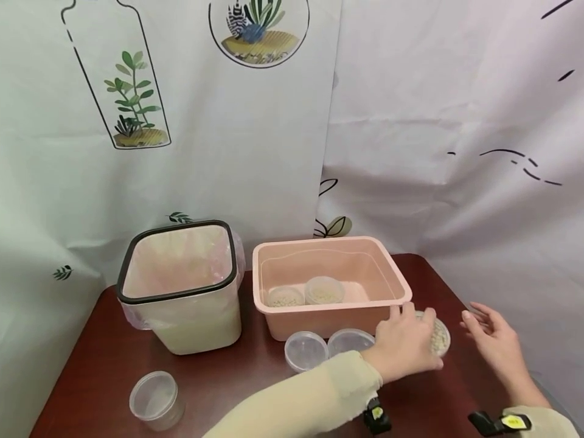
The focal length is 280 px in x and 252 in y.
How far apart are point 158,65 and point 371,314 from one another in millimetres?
662

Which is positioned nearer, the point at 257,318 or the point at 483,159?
the point at 483,159

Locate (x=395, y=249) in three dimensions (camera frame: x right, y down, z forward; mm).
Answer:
(315, 102, 902)

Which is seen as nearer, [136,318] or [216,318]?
[136,318]

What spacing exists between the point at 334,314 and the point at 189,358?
1.184ft

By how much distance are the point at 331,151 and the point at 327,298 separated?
0.376 metres

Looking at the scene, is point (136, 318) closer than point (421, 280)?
Yes

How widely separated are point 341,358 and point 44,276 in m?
0.611

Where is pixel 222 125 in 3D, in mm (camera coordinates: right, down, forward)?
(-142, -214, 562)

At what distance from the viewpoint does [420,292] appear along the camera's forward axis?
0.824 m

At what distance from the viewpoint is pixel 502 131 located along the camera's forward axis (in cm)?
56.0

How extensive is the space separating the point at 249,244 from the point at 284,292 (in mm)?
182

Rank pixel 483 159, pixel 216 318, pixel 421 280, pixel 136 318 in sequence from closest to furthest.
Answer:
pixel 136 318 → pixel 216 318 → pixel 483 159 → pixel 421 280

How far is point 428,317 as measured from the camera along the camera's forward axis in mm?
470

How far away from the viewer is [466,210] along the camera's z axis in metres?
0.694

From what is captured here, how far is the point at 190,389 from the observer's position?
596 mm

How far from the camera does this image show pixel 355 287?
0.792 meters

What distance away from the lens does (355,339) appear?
1.735 feet

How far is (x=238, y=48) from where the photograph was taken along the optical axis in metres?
0.480

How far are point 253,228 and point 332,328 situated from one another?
33.2cm

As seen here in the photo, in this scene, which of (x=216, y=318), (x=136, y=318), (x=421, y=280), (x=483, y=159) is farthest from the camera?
(x=421, y=280)

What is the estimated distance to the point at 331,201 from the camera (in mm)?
773

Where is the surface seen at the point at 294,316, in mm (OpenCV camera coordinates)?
(4, 232, 607)
